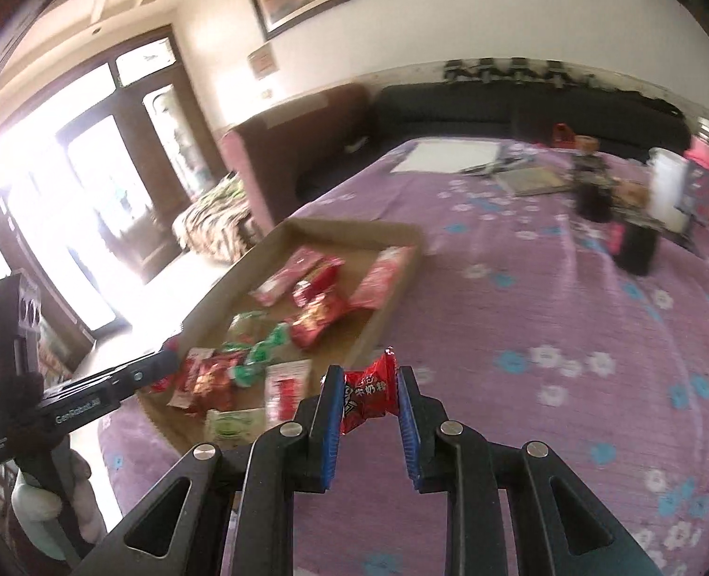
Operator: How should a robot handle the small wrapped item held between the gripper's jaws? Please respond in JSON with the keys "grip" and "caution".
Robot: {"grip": "Hold it gently but securely between both jaws.", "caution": "Avoid squeezing hard, as the wrapper may tear or the contents may be crushed."}
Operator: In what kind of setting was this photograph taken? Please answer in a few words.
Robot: An indoor room with a sofa
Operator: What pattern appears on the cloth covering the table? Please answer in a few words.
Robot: White and blue flowers
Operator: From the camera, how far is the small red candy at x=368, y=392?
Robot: 0.12 metres.
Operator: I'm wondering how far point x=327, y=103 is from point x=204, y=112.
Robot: 2.17 metres.
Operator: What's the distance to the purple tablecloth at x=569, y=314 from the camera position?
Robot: 0.20 metres.
